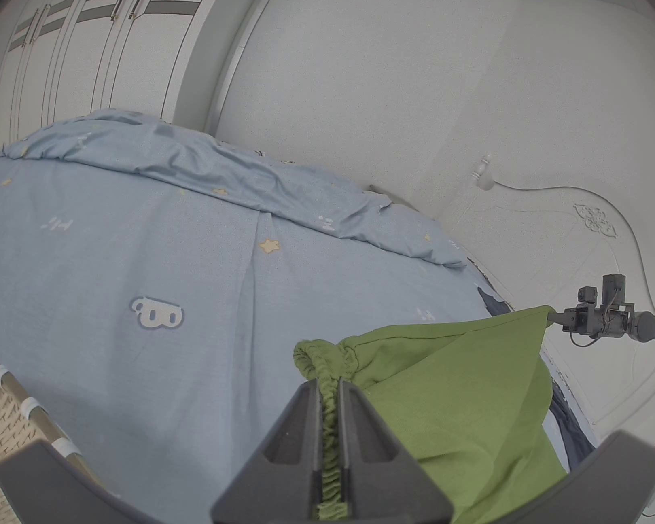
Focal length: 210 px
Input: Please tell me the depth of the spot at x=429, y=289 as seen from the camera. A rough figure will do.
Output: around 18in
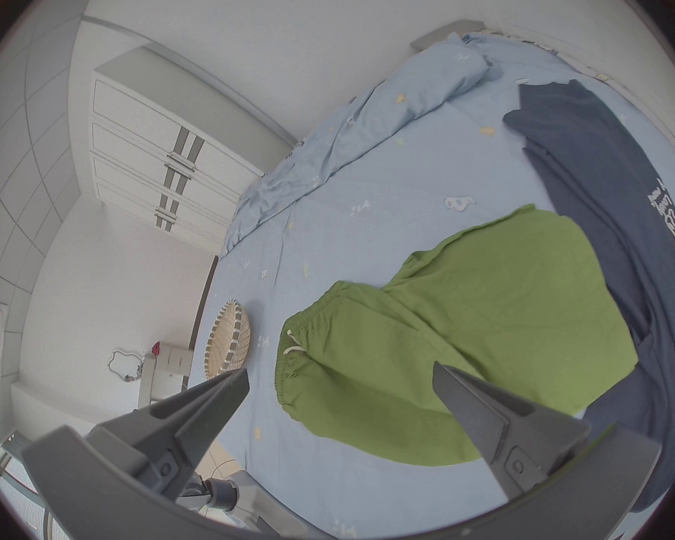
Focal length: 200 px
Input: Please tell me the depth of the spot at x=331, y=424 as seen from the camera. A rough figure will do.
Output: around 9in
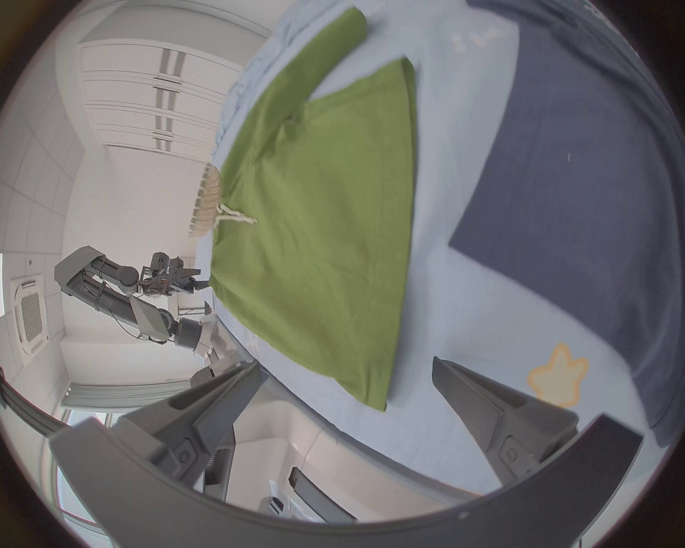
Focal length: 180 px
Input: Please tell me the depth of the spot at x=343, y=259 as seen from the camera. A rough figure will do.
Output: around 5in
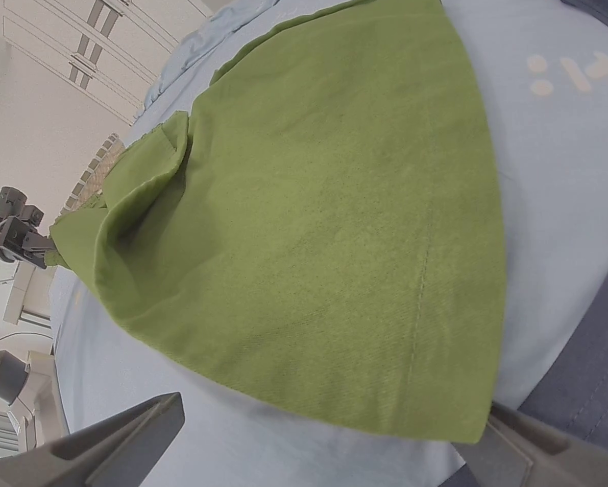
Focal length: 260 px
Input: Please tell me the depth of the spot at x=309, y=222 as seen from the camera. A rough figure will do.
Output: around 4in
